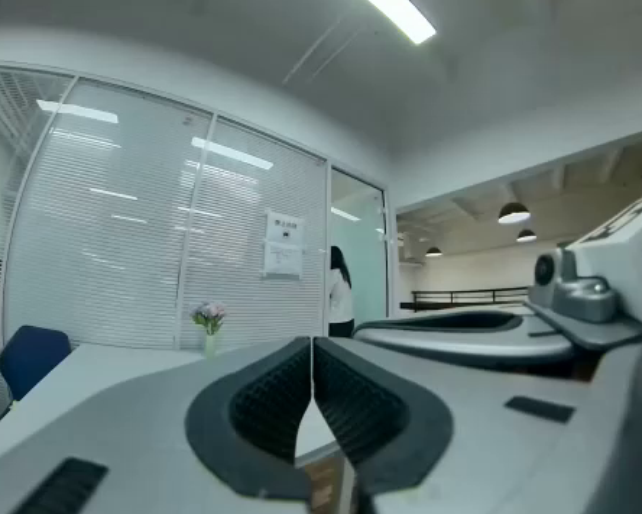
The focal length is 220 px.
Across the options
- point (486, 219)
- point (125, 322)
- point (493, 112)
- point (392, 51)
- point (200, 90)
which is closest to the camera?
point (125, 322)

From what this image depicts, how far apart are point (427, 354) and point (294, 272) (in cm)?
156.4

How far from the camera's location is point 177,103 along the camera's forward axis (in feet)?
3.693

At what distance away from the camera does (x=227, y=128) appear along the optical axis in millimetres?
1385

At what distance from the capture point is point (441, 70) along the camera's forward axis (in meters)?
1.848

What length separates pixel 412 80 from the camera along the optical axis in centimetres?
206.9

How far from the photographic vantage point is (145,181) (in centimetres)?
103.1

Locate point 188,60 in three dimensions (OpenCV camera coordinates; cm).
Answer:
(-107.8, -158.7, 114.9)

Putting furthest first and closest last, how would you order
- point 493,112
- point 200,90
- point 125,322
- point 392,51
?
point 392,51 > point 493,112 > point 200,90 > point 125,322

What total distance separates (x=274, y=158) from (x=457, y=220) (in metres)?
5.956

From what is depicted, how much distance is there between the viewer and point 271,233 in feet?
5.058

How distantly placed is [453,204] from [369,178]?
3807 mm

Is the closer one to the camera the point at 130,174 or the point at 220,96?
the point at 130,174

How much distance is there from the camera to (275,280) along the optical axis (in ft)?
5.045

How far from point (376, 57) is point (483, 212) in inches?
198.65

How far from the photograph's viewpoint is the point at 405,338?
0.340 ft

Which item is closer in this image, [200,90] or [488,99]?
[200,90]

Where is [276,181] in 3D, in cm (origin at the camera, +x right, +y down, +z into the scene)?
(-34.7, -59.1, 161.3)

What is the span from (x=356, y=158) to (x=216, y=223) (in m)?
1.662

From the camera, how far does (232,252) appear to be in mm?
1362

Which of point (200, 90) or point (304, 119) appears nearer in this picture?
point (200, 90)

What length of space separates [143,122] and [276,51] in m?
1.638

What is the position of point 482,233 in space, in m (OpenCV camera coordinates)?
(4.331, -0.507, 5.113)
